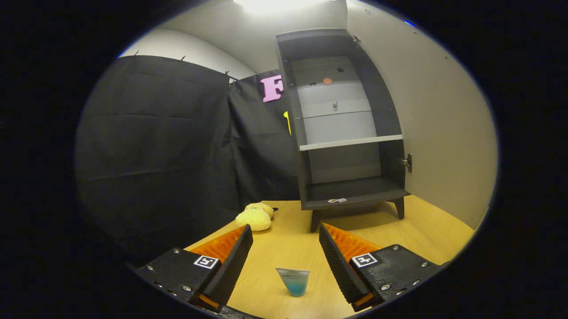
Depth to the dark cabinet located at (346, 128), please.
Answer: ~62.7cm
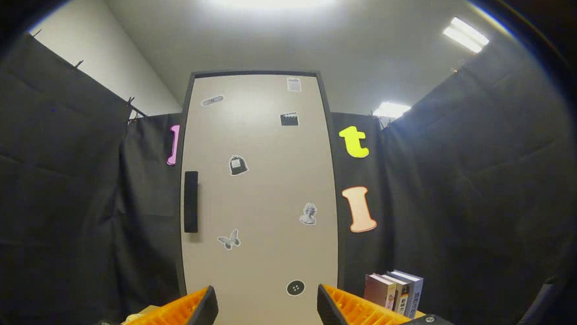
Depth to the black vertical handle located at (190, 201), please.
Answer: ~38.6cm
